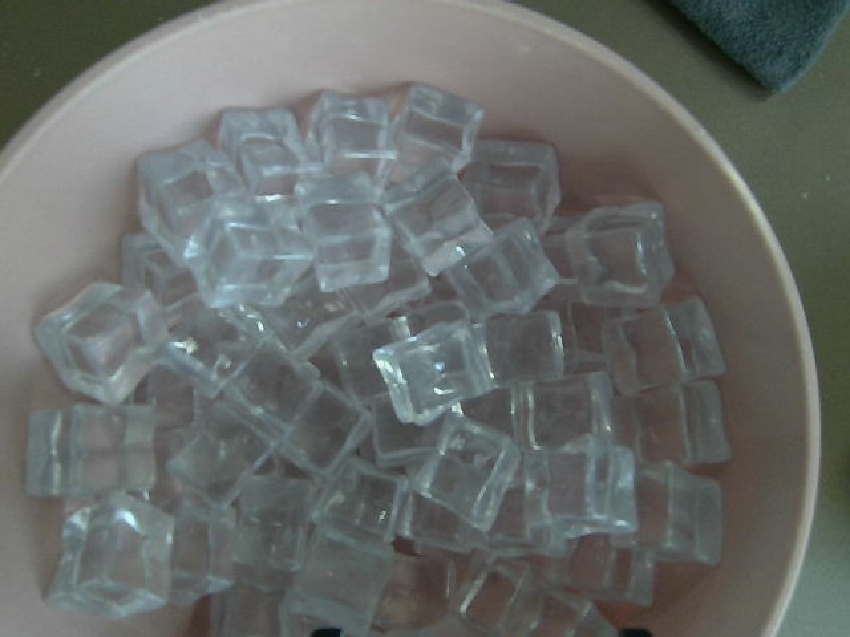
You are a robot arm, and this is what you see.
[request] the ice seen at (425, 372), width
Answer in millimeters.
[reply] 22 mm
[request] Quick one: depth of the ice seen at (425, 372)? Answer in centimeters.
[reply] 17.2 cm
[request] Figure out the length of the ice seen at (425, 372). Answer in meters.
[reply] 0.030 m
